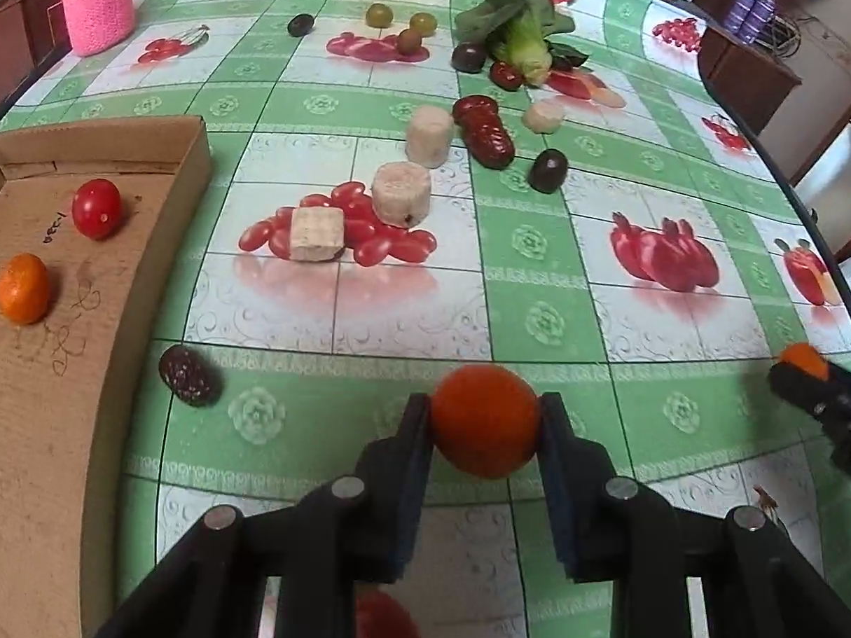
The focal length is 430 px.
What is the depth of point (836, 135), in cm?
85.0
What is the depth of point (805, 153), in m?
1.156
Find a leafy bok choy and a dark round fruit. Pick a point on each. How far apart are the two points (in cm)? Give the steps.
Leafy bok choy: at (521, 29), depth: about 30.8 cm
Dark round fruit: at (547, 171), depth: about 23.9 cm
Gap in the image plane: about 14.9 cm
Depth gap = 30.8 - 23.9 = 6.9 cm
Total distance = sqrt(gap in the image plane^2 + depth gap^2) = sqrt(14.9^2 + 6.9^2) = 16.4 cm
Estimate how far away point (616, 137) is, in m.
0.319
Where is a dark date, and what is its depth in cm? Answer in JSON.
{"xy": [190, 376], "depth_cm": 13.0}
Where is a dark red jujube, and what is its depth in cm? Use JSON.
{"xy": [486, 131], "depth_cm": 23.7}
